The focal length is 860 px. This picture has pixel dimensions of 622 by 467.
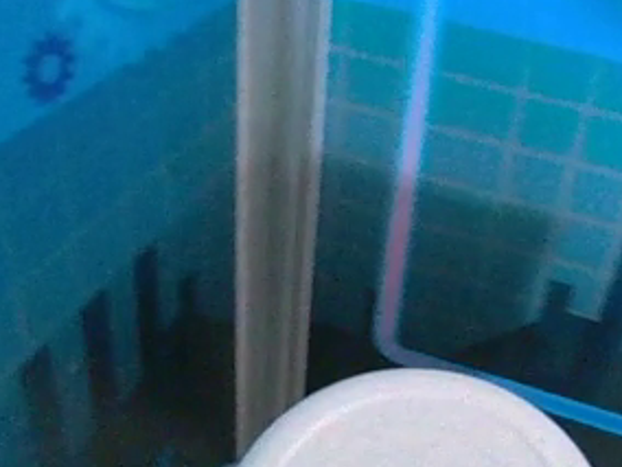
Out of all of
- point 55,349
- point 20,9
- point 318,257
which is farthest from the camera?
point 318,257

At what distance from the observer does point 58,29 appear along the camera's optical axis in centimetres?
33.8

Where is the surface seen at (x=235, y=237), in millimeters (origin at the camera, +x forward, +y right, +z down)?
(557, -47, 3)

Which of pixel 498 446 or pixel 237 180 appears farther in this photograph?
pixel 237 180

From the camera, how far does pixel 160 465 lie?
1.828 feet

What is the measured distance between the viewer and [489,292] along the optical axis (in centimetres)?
55.6

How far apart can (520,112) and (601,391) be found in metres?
0.208

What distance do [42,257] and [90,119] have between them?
2.45 inches

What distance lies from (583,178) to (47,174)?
0.966 feet

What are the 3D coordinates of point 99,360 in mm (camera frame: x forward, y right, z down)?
(445, -106, 64)

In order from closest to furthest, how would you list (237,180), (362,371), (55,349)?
(55,349) → (237,180) → (362,371)

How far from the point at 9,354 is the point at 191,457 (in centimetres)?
25.4

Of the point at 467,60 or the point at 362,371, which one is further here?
the point at 362,371

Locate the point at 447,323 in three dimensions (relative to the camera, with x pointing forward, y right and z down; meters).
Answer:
(0.583, 0.095, 0.062)

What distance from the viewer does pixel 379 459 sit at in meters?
0.074

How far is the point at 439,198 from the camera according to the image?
0.533 meters

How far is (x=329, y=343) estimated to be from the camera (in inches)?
25.12

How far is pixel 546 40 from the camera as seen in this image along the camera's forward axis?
45.3 cm

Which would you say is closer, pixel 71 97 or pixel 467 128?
pixel 71 97

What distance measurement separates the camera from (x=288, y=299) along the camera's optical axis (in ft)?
1.994

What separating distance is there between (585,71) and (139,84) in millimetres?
234

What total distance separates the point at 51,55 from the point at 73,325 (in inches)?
5.27

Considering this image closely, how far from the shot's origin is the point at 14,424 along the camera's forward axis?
39.2 centimetres
